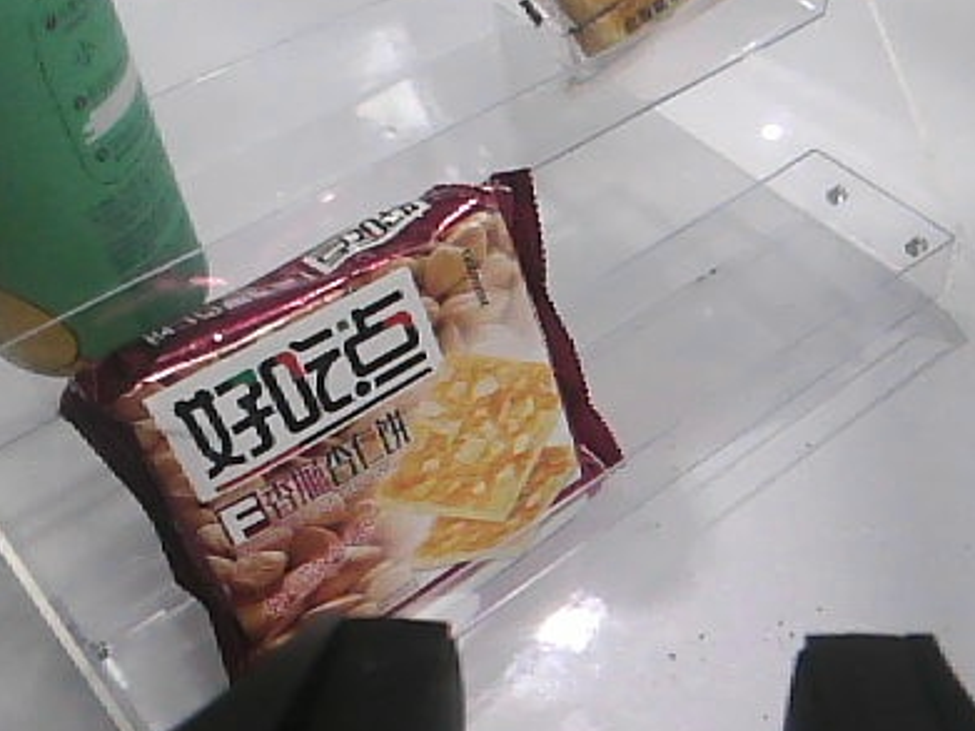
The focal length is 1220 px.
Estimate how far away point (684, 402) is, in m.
0.480
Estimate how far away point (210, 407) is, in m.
0.326
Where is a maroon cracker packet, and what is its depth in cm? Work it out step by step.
Pixel: (355, 430)
Opposite edges: (160, 536), (560, 322)
Size in pixels = sqrt((560 - 160)**2 + (536 - 322)**2) = 454 px
True size ~ 13.8 cm
Depth = focal length * true size / size in pixels = 1220 * 13.8 / 454 = 37.1 cm
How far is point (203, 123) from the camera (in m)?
0.601
